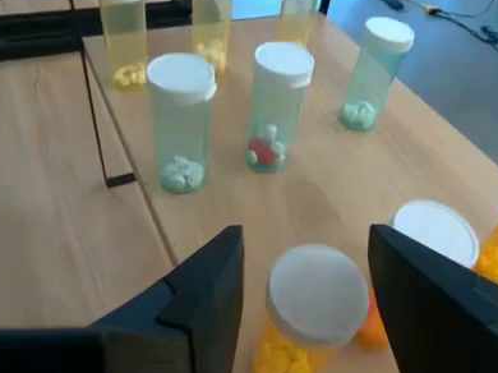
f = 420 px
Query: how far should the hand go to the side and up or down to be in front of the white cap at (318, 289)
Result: Go 0.1 centimeters right and 0.9 centimeters down.
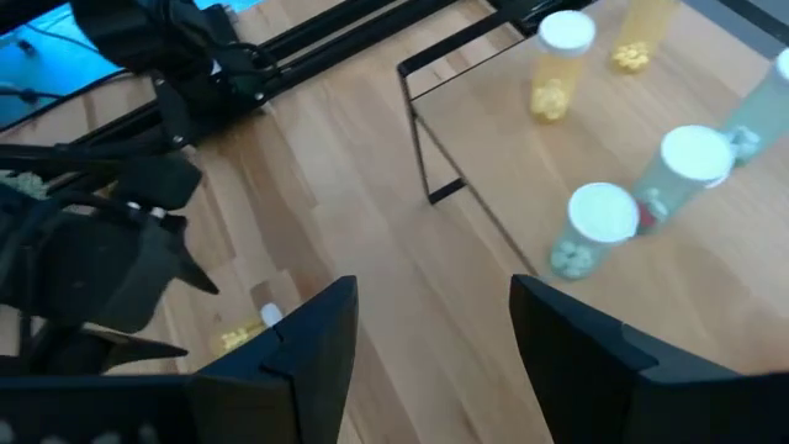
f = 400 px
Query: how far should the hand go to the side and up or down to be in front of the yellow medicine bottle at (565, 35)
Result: Go 7.0 centimeters right and 7.3 centimeters up.
